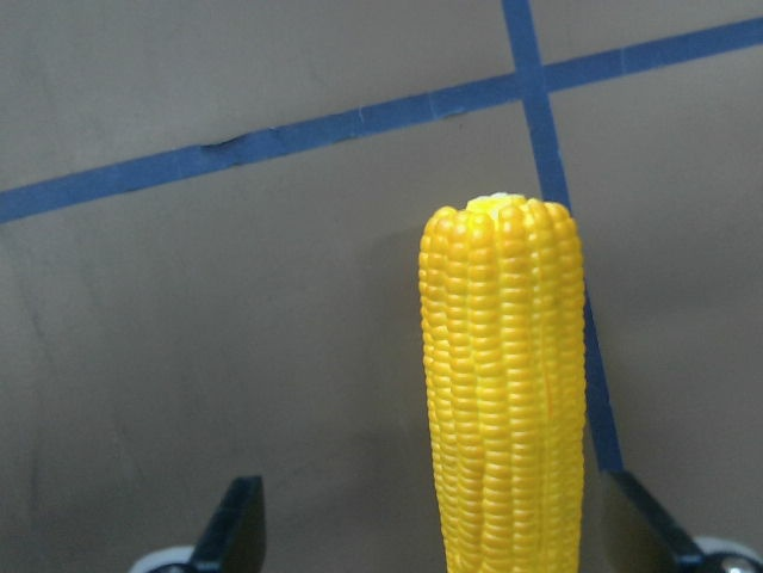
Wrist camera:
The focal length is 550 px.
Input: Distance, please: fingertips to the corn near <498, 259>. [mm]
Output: About 69mm
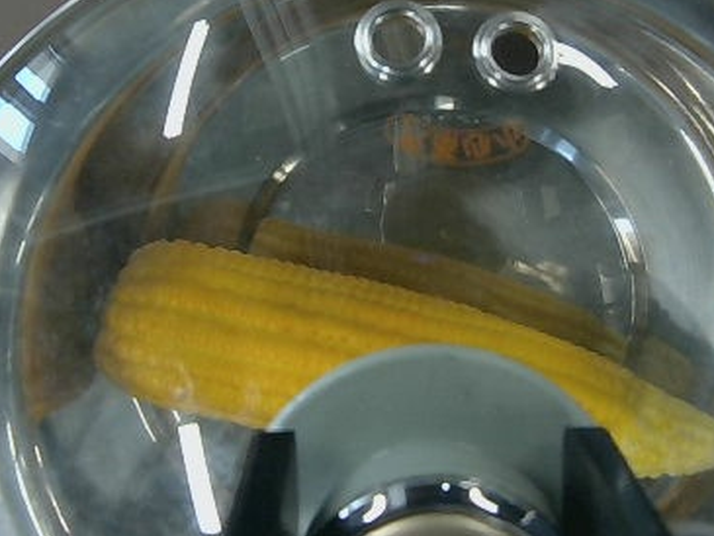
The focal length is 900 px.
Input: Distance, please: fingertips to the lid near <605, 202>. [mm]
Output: About 128mm
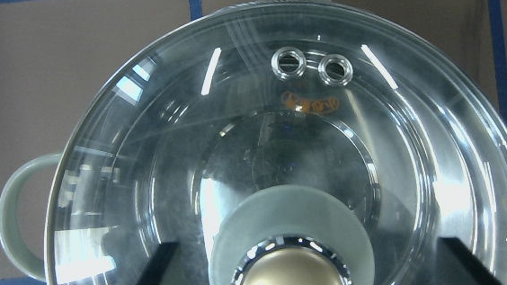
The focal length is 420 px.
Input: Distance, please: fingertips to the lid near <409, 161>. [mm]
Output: About 114mm
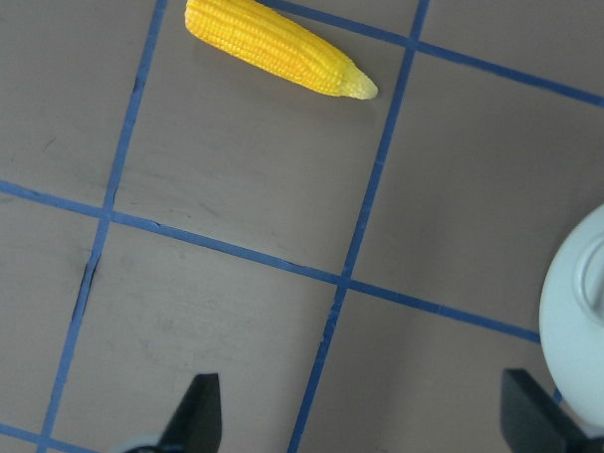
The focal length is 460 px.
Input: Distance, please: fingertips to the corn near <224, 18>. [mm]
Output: About 337mm
